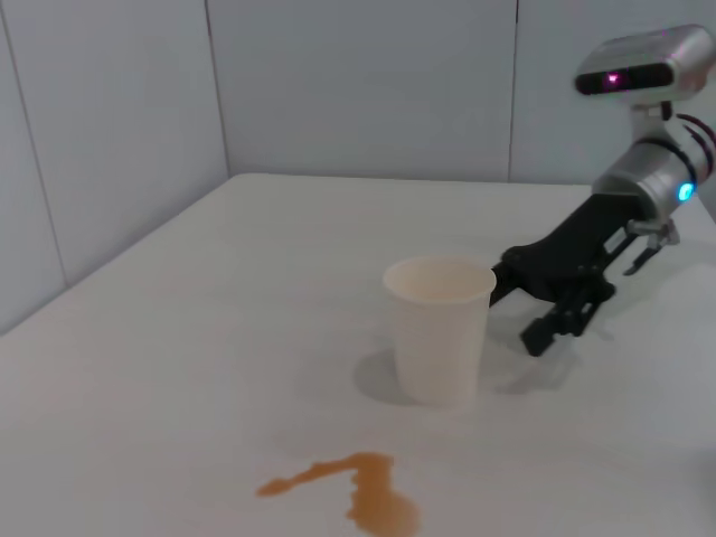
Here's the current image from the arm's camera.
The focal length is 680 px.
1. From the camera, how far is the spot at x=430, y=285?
Roughly 462 mm
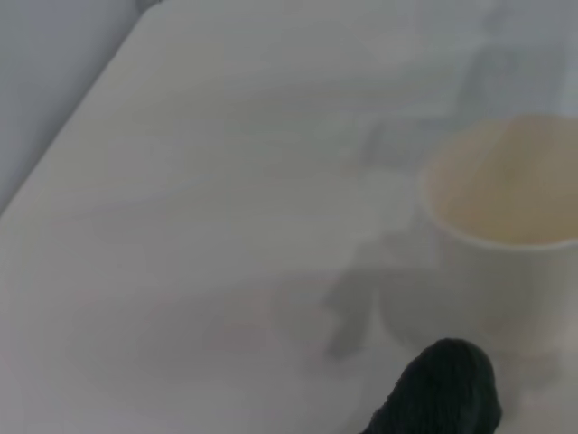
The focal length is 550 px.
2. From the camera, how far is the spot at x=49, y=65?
Roughly 498 mm
